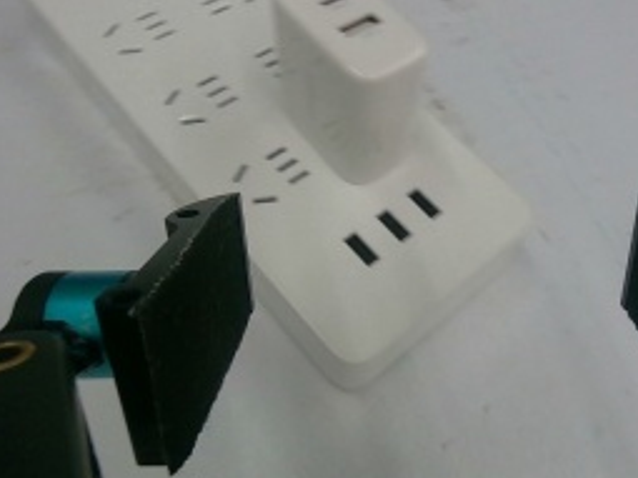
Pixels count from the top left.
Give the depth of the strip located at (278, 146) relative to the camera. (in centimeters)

About 19.2 centimeters

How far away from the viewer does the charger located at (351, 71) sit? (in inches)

About 5.7 inches

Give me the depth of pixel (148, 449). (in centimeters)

About 8.0 centimeters

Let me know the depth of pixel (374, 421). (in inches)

About 6.9 inches

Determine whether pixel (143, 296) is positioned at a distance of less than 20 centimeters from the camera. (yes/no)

Yes

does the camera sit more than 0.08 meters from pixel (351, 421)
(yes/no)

Yes

